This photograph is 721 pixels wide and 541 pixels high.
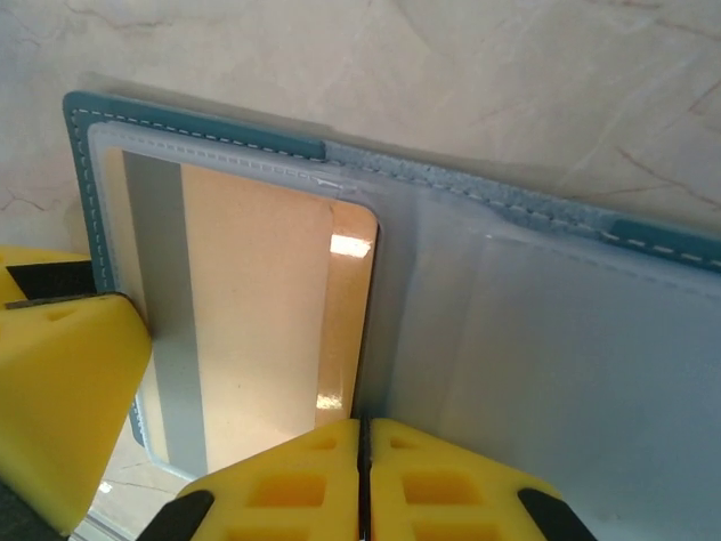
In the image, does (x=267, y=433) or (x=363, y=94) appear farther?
(x=267, y=433)

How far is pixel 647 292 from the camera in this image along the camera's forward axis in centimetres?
6.1

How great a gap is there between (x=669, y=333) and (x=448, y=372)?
0.108 ft

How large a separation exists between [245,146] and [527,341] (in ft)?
0.186

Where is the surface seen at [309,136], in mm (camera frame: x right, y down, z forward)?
(-9, -23, 75)

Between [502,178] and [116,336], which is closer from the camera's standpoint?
[502,178]

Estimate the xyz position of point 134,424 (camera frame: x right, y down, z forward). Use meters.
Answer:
(-0.065, 0.044, 0.126)

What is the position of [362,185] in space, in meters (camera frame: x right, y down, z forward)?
(0.000, -0.013, 0.070)

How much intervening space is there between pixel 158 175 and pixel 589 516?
0.323 ft

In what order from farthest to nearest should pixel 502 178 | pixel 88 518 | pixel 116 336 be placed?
pixel 88 518
pixel 116 336
pixel 502 178

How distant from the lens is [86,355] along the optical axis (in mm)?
81

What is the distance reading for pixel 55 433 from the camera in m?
0.074

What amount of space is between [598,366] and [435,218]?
3.3cm

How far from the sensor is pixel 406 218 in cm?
6.9

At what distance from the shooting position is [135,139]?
80 millimetres

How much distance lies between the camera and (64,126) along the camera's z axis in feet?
0.328

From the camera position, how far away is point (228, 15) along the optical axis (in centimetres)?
7.2

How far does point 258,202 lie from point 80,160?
4.4 cm

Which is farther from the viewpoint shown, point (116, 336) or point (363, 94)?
point (116, 336)

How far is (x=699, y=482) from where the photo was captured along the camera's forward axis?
0.224 ft

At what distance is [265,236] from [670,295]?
62mm

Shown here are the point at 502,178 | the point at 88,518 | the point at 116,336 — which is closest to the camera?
the point at 502,178

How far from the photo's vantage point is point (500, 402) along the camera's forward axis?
0.249 feet
